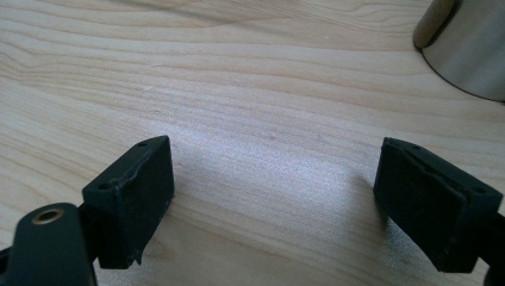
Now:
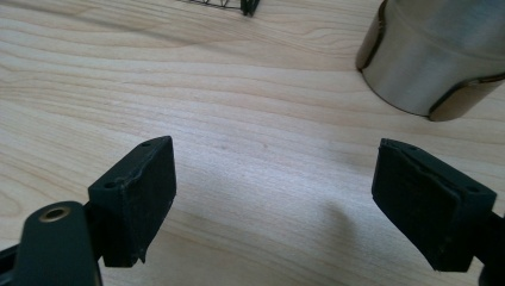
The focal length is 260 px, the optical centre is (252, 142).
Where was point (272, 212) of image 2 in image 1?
[333, 212]
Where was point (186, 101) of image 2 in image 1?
[225, 86]
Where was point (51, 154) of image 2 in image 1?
[81, 145]
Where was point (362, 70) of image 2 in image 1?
[422, 50]
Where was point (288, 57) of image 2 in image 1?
[336, 37]
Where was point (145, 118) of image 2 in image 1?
[182, 105]
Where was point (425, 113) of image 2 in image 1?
[501, 98]
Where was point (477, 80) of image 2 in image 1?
out of view
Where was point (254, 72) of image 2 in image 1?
[299, 53]
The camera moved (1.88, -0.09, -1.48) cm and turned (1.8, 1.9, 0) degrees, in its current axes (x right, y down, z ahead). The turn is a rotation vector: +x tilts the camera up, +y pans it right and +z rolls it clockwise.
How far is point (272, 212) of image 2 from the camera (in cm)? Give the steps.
In image 1: (333, 212)
Lens distortion: small
With the camera's turn undone = (333, 212) rotated by (-1.8, -1.9, 0) degrees = (324, 220)
Disparity in x = 324 - 272 = 52 px
Pixels from centre = 324 - 252 = 72 px
Depth = (focal length × move right - pixels from centre × move ahead) / disparity = (260 × 1.88 - 72 × (-1.48)) / 52 = (488.8 - (-106.56)) / 52 = 595.36 / 52 = 11.4 cm
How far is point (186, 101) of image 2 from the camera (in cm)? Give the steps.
In image 1: (225, 86)
Lens distortion: small
With the camera's turn undone = (225, 86) rotated by (-1.8, -1.9, 0) degrees = (216, 94)
Disparity in x = 216 - 186 = 30 px
Pixels from centre = 216 - 252 = -36 px
Depth = (focal length × move right - pixels from centre × move ahead) / disparity = (260 × 1.88 - (-36) × (-1.48)) / 30 = (488.8 - 53.28) / 30 = 435.52 / 30 = 14.5 cm
